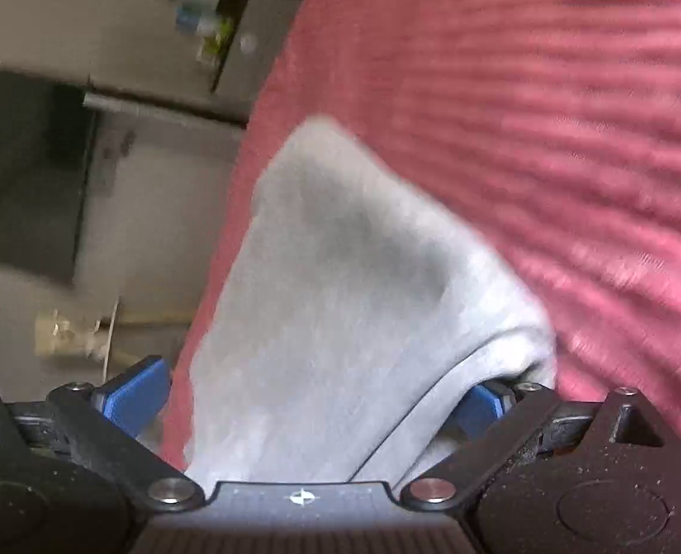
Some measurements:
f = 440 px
Please tell me whether the pink bedspread near column 562, row 92 or the dark screen near column 36, row 175 is farther from the camera.
Answer: The dark screen
Please tell me whether the point at column 530, row 372 or the point at column 354, row 10 is farther from the camera.
Answer: The point at column 354, row 10
Please tell me whether the point at column 542, row 91 or the point at column 88, row 31 is farther from the camera.
Answer: The point at column 88, row 31
Please tell me whether the point at column 366, row 122 or the point at column 463, row 50 is farther from the camera.
Answer: The point at column 366, row 122
Estimate how far from the lens the point at column 4, row 224 is. Round it.
Answer: 170 centimeters
how far the dark screen near column 36, row 175 from the pink bedspread near column 562, row 92
Round it.
Answer: 214 centimeters
